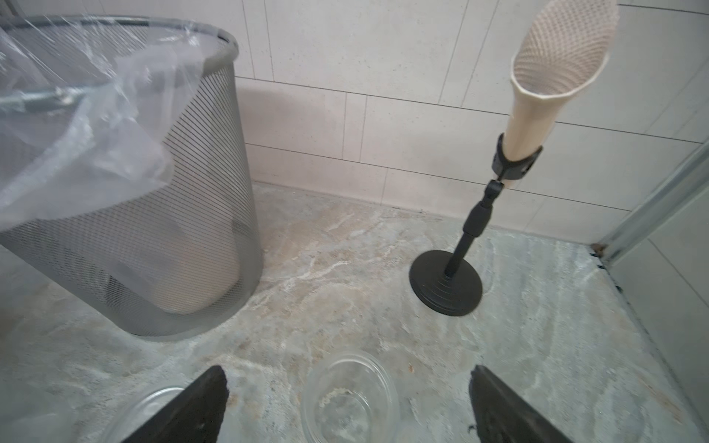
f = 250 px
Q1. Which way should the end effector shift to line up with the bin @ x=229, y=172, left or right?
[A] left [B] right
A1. [A] left

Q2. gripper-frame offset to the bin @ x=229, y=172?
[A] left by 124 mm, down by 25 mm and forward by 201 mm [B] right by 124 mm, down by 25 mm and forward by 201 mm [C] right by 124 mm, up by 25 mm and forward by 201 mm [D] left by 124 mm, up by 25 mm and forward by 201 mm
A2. [D] left by 124 mm, up by 25 mm and forward by 201 mm

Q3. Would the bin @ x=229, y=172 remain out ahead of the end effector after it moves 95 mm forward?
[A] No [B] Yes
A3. [B] Yes

